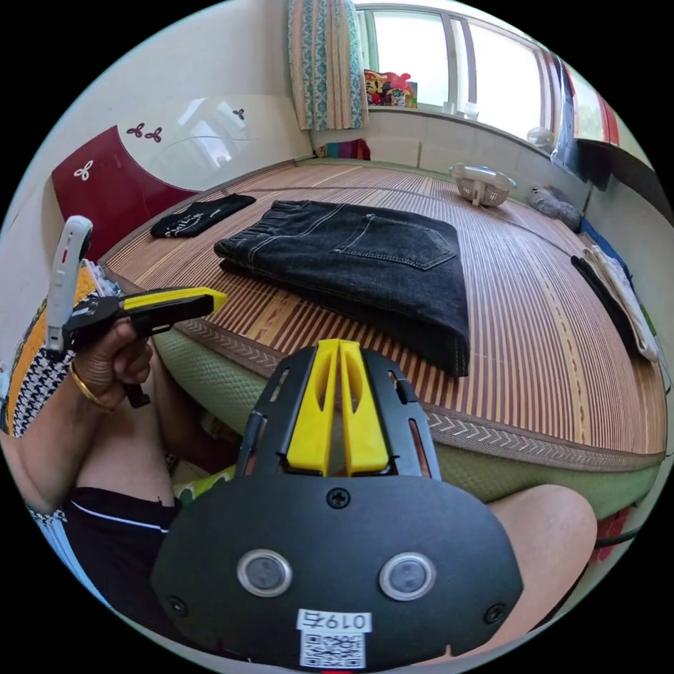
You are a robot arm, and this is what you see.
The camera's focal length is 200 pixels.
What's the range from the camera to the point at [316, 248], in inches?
13.9 in

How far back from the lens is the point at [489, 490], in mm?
166 mm

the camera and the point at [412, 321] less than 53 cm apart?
yep

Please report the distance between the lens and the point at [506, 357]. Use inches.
10.1 in

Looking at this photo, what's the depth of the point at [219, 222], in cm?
69.1 cm

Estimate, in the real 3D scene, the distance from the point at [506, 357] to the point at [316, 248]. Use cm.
38.5 cm

